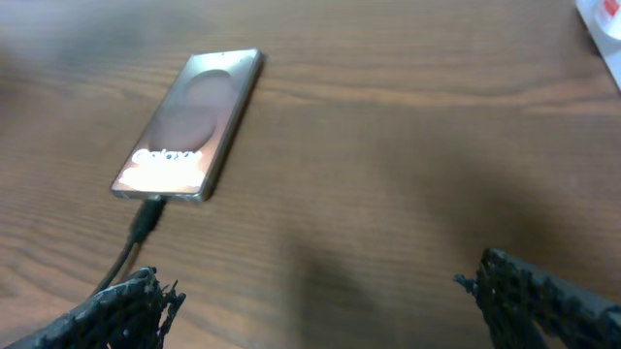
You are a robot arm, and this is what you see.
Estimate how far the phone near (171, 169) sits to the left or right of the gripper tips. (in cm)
left 9.5 centimeters
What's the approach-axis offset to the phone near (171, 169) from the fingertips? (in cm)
12.5 centimeters
